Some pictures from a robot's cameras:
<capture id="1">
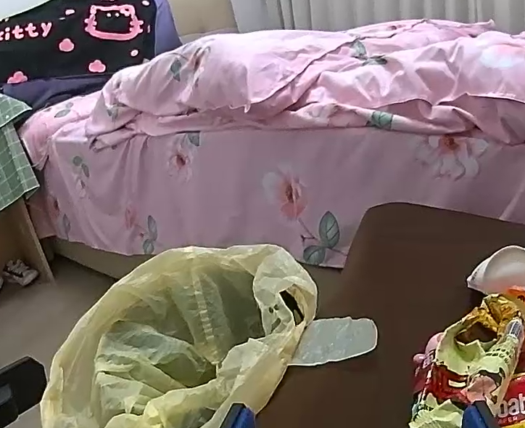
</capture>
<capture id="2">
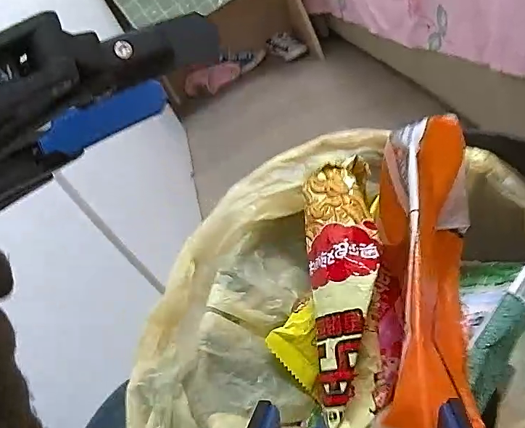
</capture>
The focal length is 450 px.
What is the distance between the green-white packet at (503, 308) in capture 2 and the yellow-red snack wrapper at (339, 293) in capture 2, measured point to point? 10.6 centimetres
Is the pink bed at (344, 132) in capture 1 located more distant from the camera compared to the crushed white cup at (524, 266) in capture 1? yes
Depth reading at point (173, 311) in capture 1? 47.2 centimetres
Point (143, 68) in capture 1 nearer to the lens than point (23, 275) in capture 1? yes
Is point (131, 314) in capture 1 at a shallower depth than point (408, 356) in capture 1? no
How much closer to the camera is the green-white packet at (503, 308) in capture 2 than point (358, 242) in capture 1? 26.7 centimetres
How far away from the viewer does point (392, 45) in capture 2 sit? 114.3 centimetres
